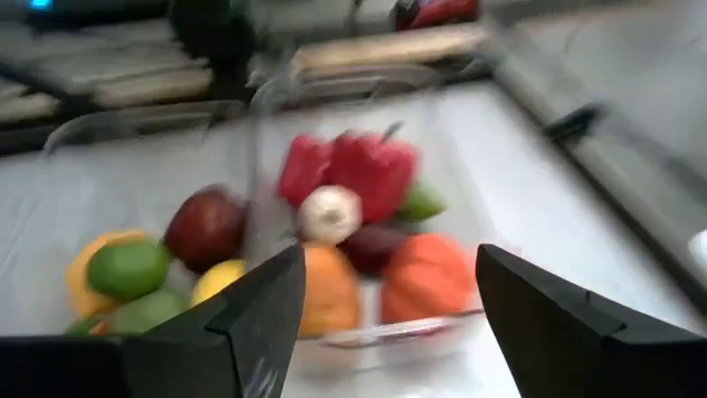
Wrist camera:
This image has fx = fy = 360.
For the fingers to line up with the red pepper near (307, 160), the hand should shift 0.056 m left.
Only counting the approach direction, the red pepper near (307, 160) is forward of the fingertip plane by 0.215 m.
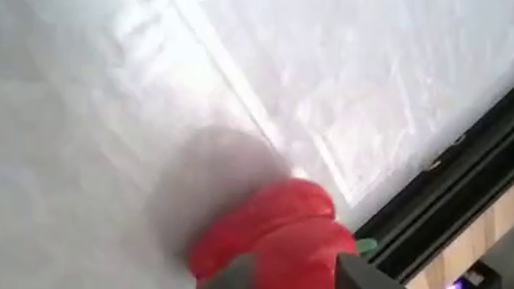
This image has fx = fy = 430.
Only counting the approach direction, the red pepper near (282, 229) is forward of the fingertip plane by 0.063 m.
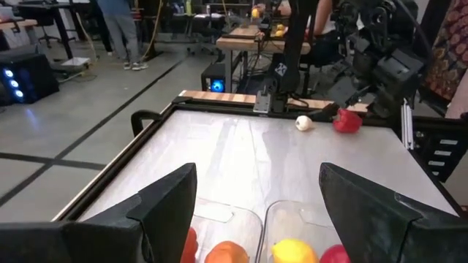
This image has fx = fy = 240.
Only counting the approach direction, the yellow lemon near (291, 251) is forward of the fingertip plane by 0.169 m.
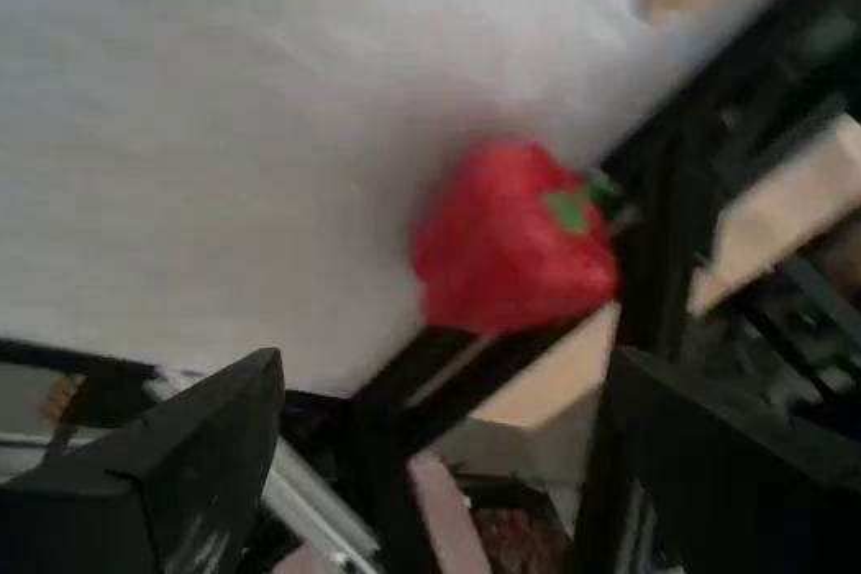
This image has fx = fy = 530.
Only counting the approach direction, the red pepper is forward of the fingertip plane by 0.082 m.
